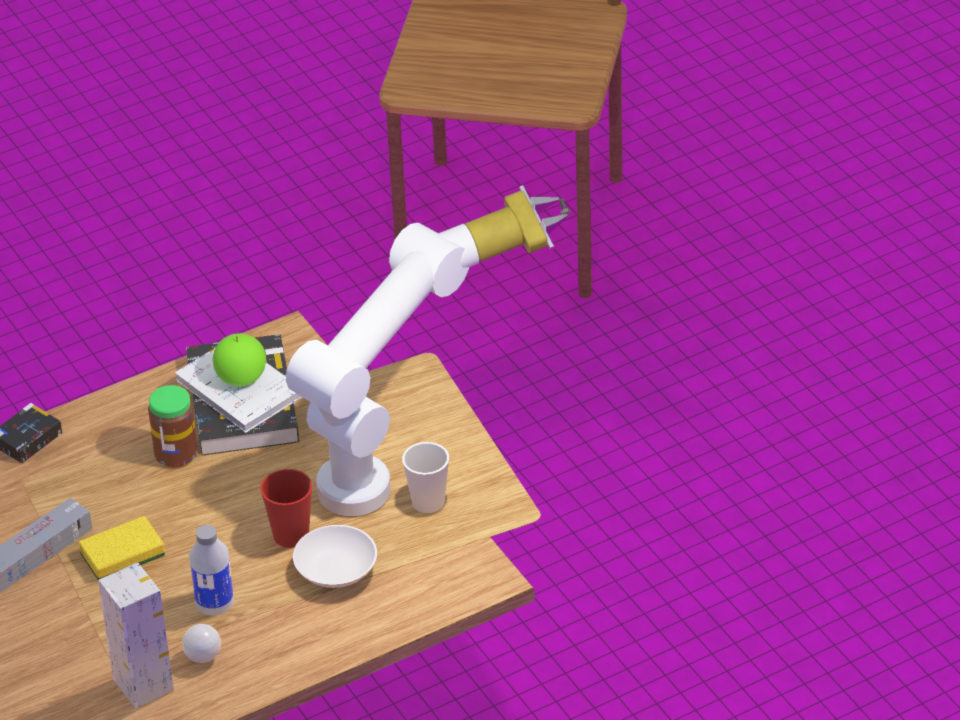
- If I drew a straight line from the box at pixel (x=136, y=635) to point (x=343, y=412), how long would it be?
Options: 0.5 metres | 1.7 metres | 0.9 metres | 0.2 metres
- 0.5 metres
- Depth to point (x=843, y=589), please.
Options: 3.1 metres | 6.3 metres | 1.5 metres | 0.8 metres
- 6.3 metres
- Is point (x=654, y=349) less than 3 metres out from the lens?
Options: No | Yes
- No
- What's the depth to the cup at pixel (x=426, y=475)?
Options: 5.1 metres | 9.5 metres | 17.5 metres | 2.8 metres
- 5.1 metres
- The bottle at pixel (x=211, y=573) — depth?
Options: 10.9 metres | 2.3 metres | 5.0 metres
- 5.0 metres
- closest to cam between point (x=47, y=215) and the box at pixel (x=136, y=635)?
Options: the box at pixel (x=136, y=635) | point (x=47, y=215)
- the box at pixel (x=136, y=635)
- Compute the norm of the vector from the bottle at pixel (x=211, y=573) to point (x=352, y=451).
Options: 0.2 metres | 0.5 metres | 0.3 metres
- 0.3 metres
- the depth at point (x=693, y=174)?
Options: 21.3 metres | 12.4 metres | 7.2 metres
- 7.2 metres
